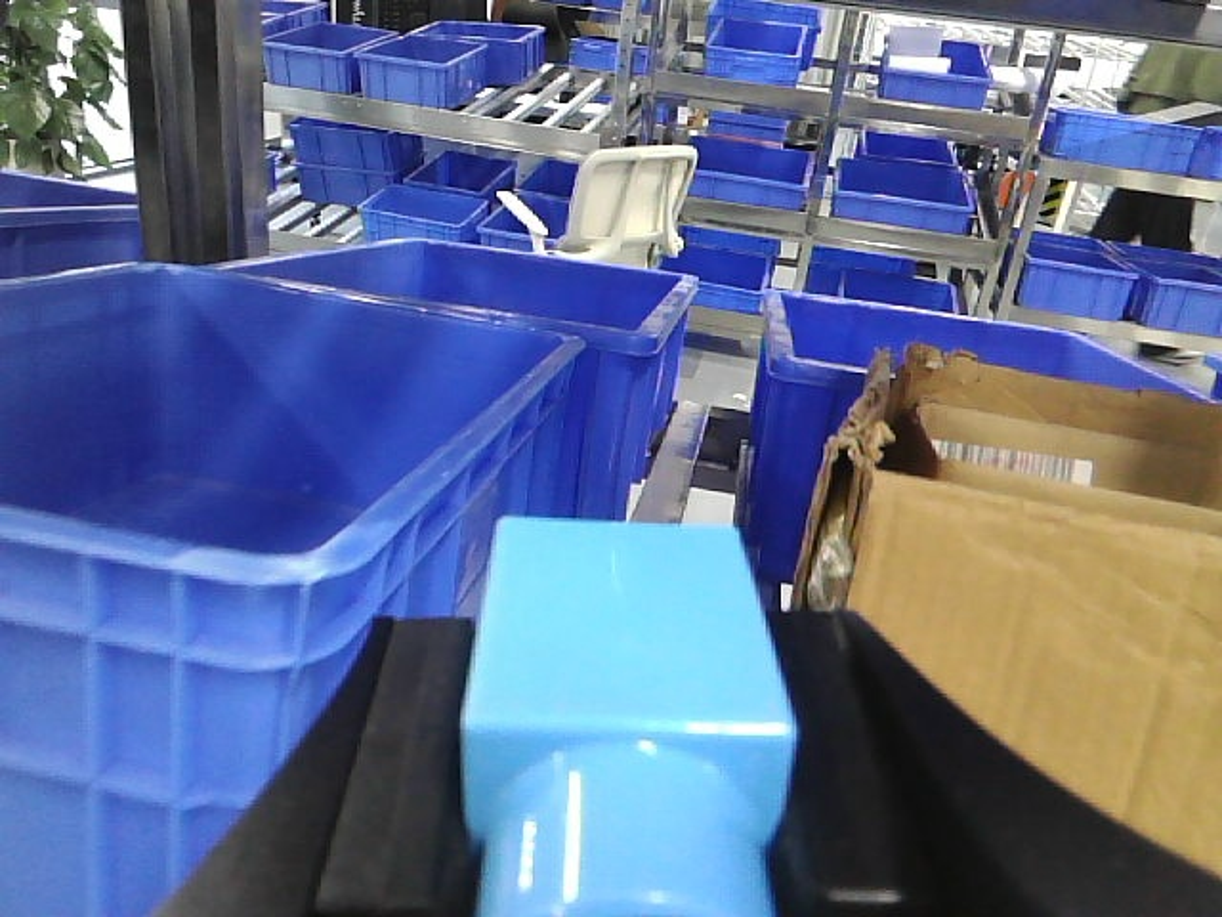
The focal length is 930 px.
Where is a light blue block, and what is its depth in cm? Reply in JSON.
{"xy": [631, 734], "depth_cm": 8.1}
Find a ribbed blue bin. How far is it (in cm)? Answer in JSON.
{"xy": [249, 467], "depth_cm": 70.1}
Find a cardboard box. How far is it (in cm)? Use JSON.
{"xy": [1054, 600], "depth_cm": 33.6}
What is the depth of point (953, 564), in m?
0.343
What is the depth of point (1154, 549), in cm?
32.5
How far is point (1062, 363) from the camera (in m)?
1.007
